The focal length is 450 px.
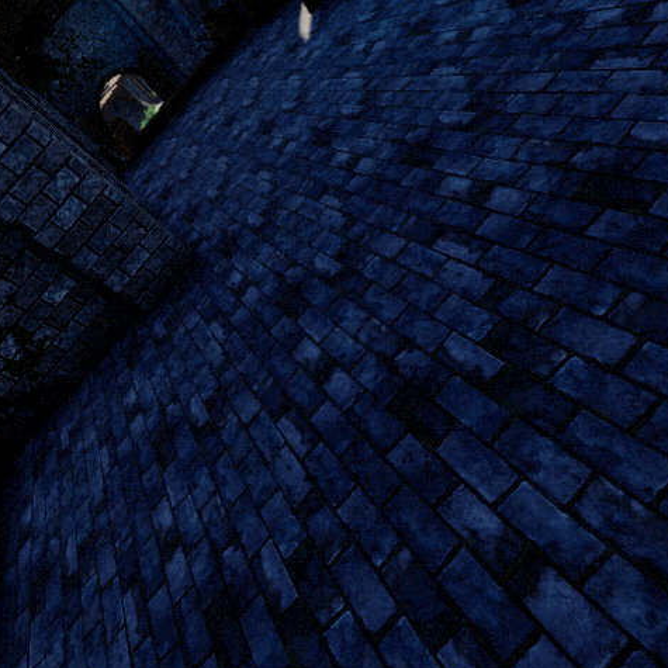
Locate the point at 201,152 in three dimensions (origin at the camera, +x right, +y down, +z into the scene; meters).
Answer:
(-2.09, -2.85, 6.90)

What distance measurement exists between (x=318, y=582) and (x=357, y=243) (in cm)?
223

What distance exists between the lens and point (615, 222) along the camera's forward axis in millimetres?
2276

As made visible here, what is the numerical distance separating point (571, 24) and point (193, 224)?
4204 mm

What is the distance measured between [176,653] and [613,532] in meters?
2.23

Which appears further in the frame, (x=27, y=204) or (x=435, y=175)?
(x=27, y=204)

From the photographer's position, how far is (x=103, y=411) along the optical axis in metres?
4.33

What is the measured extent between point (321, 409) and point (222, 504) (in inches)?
33.9

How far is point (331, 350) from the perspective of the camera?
2942 millimetres

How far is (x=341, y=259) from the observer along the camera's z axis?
339 centimetres

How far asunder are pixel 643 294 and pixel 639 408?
53 centimetres

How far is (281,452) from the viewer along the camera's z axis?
8.96ft

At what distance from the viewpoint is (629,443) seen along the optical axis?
1773mm

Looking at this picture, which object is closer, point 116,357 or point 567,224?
point 567,224

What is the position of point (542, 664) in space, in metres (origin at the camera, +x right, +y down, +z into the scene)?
(0.69, 1.11, 1.58)

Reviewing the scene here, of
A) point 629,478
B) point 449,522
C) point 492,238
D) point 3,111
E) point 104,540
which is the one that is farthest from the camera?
point 3,111

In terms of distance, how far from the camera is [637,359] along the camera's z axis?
1906 millimetres

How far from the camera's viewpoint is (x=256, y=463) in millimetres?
2800

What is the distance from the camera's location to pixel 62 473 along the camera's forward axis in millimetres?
4163

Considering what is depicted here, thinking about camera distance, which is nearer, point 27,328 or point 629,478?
point 629,478

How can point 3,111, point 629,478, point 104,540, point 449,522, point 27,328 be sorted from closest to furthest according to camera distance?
point 629,478 < point 449,522 < point 104,540 < point 3,111 < point 27,328

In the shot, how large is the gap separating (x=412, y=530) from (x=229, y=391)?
1.77 meters

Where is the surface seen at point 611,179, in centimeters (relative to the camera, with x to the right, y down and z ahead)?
(143, -80, 242)
